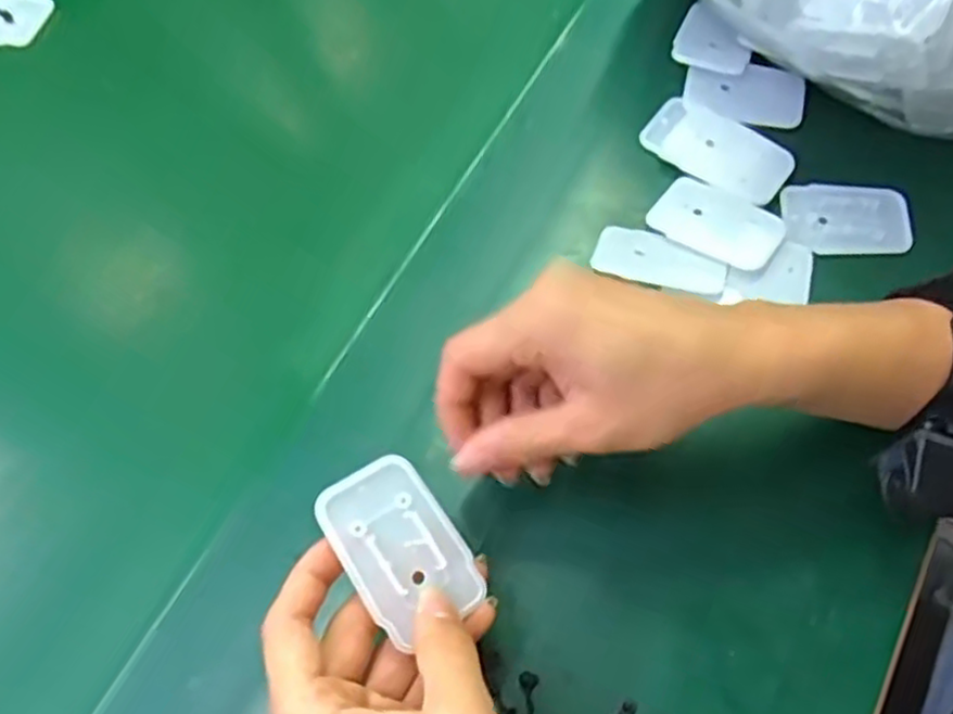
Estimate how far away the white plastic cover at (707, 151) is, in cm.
43.1
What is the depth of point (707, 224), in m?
0.41
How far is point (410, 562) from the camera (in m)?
0.29
